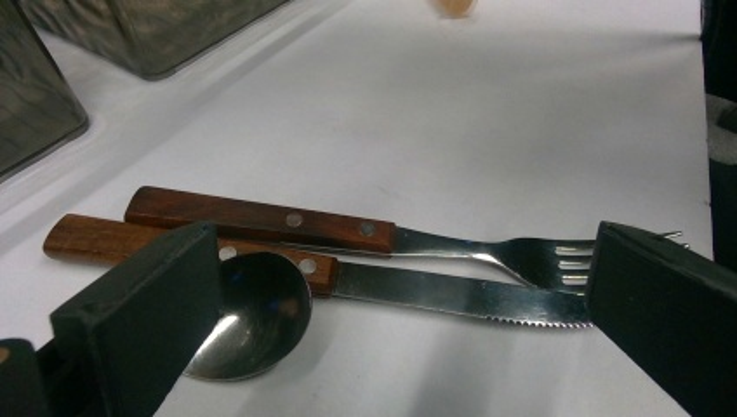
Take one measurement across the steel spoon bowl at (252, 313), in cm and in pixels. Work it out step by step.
Actual size ≈ 3.8 cm
Opposite edges: (236, 380), (277, 255)
Size in the image = √((277 − 236)² + (380 − 255)²) = 132 px
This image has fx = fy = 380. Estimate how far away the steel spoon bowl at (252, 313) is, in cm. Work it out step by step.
Depth = focal length × actual size ÷ size in the image = 380 × 3.8 ÷ 132 = 10.9 cm
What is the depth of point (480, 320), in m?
0.131
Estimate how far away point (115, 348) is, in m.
0.057
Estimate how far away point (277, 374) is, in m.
0.114
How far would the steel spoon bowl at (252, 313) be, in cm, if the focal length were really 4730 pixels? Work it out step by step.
Depth = focal length × actual size ÷ size in the image = 4730 × 3.8 ÷ 132 = 136.2 cm
